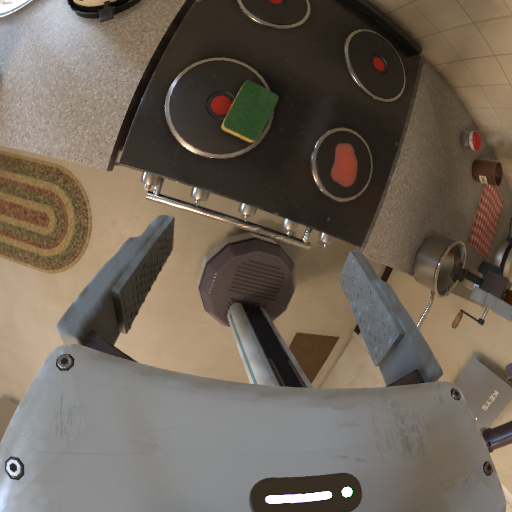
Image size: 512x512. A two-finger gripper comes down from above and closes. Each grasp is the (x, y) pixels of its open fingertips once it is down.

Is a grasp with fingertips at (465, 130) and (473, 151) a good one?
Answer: Yes

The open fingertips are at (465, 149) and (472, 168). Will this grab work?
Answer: No

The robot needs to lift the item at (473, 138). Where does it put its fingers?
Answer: [[469, 127], [471, 152]]

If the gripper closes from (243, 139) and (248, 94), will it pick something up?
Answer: No

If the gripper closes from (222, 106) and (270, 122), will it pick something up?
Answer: Yes

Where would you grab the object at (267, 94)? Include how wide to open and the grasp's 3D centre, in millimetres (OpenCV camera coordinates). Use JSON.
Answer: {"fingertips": [[226, 102], [269, 123]], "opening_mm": 86, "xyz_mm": [-13, -247, 386]}

